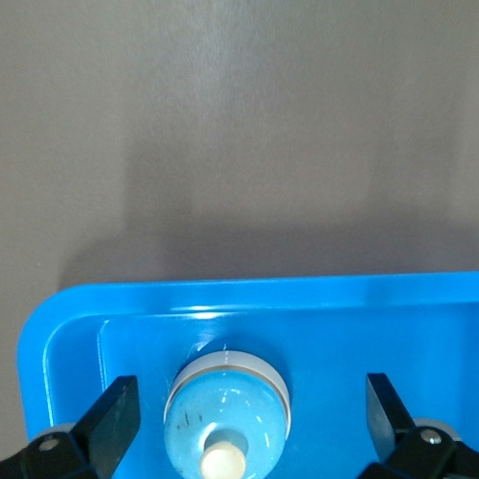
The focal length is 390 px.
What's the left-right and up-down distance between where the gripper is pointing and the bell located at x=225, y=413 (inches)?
Left by 0.5 inches, then down by 0.7 inches.

